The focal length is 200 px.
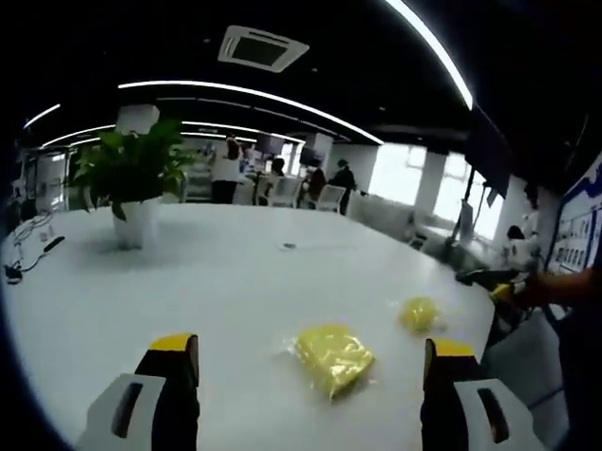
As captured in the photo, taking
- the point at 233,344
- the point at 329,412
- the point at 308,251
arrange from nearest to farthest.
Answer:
the point at 329,412 → the point at 233,344 → the point at 308,251

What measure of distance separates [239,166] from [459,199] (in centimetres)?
457.4

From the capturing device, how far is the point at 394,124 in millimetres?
3964

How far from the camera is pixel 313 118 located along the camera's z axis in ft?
17.047

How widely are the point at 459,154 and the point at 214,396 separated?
5518mm

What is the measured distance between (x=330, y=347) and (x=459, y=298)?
1.742 ft

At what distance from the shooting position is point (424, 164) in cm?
434.1

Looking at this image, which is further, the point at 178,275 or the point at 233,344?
the point at 178,275

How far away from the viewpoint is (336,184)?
369.6 centimetres

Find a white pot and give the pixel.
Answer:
[137, 226]

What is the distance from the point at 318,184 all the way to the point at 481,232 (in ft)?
11.721

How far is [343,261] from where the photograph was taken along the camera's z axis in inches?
23.35

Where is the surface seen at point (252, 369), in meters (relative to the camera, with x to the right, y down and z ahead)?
(-0.063, 0.174, 0.195)

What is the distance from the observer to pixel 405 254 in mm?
798

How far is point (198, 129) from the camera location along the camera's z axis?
17.989 ft

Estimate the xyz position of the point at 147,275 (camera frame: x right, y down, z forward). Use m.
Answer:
(-0.314, 0.091, 0.311)

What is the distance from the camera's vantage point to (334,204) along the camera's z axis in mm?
3338

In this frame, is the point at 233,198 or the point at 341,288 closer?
the point at 341,288
